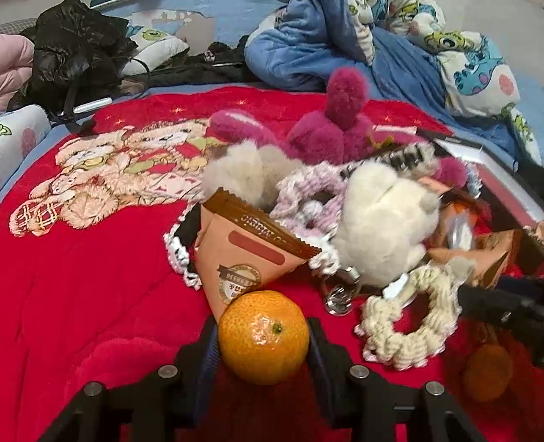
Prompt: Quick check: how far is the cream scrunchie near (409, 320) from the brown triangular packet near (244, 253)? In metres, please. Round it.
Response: approx 0.12 m

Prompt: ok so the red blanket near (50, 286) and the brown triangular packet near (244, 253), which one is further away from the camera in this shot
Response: Looks like the red blanket.

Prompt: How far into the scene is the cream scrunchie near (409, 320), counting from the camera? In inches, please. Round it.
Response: That's 6 in.

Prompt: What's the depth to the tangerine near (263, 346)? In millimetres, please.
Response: About 86 mm.

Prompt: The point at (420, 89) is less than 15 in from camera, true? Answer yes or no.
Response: no

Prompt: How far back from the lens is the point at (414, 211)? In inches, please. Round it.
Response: Its depth is about 6 in.

